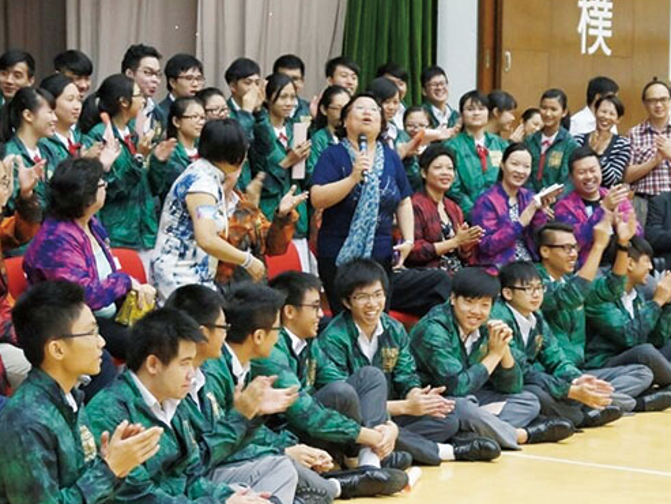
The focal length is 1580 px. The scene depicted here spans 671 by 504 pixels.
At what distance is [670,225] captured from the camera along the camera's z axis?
9.01 meters

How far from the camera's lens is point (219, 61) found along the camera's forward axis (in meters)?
10.9

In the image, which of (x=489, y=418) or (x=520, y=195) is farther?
(x=520, y=195)

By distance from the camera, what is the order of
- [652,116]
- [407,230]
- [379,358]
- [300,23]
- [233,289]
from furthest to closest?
[300,23]
[652,116]
[407,230]
[379,358]
[233,289]

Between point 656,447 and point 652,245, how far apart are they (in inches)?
96.1

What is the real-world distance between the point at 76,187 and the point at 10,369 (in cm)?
66

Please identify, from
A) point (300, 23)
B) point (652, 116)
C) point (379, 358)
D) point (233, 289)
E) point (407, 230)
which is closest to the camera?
point (233, 289)

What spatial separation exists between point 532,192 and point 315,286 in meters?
3.11

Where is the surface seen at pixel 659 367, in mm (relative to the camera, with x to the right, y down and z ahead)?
(1582, 562, 7655)

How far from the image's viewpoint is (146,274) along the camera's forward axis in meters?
6.66

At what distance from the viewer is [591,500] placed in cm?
567

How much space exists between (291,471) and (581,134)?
5251mm

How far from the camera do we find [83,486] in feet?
12.9

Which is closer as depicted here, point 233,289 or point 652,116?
point 233,289

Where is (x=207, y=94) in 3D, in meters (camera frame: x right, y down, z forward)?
(-0.61, -0.75, 7.61)

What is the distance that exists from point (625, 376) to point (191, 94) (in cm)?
246

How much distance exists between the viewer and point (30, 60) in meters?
7.93

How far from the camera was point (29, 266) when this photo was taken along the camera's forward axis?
18.0ft

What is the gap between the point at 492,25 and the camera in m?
10.7

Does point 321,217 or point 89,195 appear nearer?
point 89,195

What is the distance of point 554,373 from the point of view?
7.05 meters

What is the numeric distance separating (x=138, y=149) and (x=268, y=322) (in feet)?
7.73

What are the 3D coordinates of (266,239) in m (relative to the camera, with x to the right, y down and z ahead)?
(-0.32, -0.06, 7.31)
